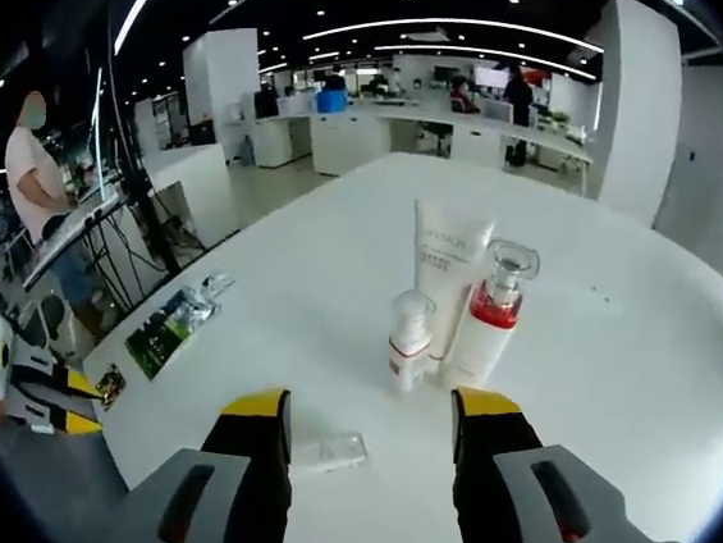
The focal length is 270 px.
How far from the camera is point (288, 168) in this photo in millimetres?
3326

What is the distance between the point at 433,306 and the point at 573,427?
224 mm

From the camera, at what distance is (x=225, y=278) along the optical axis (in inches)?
16.38

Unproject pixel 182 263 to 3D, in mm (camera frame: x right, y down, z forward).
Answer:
(-1314, -63, 1670)

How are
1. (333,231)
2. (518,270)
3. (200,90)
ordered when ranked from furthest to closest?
(200,90), (333,231), (518,270)

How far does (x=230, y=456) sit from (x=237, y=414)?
0.025 metres

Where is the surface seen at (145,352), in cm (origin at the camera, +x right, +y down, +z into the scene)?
(-31.5, 11.6, 28.6)

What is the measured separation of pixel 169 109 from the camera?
354.7 centimetres

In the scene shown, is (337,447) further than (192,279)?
No

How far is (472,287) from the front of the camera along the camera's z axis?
18.5cm

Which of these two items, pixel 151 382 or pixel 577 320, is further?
pixel 577 320

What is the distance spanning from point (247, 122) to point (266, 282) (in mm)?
3878

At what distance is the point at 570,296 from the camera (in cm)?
33.9

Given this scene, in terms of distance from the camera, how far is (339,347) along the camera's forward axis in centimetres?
30.4

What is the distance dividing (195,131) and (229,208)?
9.779ft

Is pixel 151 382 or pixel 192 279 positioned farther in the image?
pixel 192 279

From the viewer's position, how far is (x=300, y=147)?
354.7 centimetres

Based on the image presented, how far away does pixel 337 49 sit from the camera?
14.339ft

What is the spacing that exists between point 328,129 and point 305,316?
9.022ft

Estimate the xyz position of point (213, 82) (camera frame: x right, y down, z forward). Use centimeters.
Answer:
(-231.5, -290.4, 293.7)

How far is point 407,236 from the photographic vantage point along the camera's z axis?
486 mm

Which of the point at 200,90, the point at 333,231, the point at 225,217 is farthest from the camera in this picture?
the point at 200,90

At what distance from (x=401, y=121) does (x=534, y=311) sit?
293.1cm
